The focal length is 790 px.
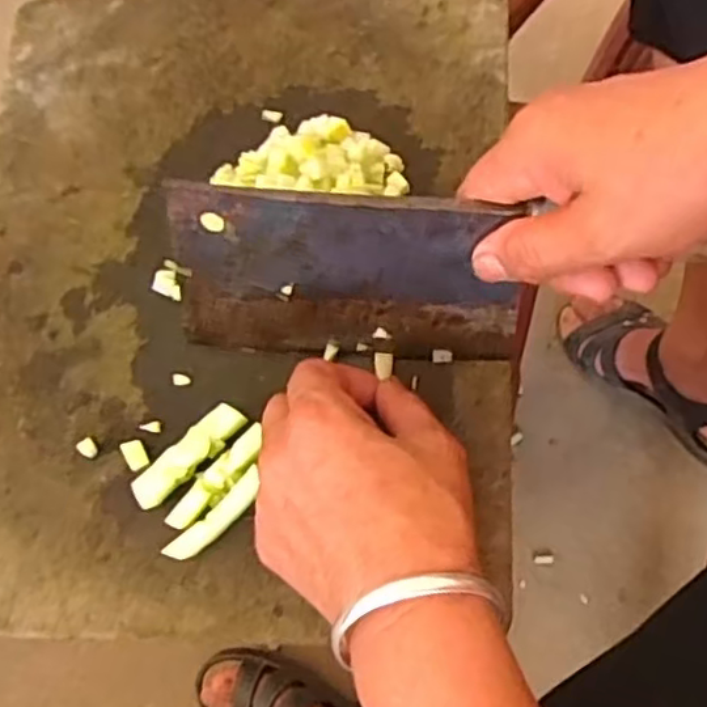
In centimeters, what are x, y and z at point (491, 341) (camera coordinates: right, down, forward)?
(6.5, -0.5, 37.0)

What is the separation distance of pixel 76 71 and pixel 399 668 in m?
0.378

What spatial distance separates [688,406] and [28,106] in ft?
1.735

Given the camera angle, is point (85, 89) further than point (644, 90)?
Yes

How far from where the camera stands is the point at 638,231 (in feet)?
0.892

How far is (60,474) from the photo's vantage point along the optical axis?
387 mm

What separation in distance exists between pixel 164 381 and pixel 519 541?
448mm

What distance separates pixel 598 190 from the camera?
273 millimetres

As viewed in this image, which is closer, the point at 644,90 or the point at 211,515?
the point at 644,90

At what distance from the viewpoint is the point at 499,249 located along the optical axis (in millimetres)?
310

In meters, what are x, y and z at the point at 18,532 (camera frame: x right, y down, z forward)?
(-0.159, 0.086, 0.380)

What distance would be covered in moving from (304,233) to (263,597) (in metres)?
0.161

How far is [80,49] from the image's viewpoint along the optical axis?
18.90 inches

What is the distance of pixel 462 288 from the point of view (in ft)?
1.136

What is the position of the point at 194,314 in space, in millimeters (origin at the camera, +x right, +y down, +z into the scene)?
(-72, -16, 375)

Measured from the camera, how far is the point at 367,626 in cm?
26.2

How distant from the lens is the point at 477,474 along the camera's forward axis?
0.359m

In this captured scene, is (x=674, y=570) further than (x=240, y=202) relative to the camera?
Yes

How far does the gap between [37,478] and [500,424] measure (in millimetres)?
224

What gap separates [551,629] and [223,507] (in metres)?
0.453

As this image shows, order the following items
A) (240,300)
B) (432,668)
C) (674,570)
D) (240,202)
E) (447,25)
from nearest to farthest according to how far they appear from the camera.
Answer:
(432,668) → (240,202) → (240,300) → (447,25) → (674,570)

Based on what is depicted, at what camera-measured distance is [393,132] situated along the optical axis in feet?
1.401

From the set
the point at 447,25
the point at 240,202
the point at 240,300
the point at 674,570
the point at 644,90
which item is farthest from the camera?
the point at 674,570
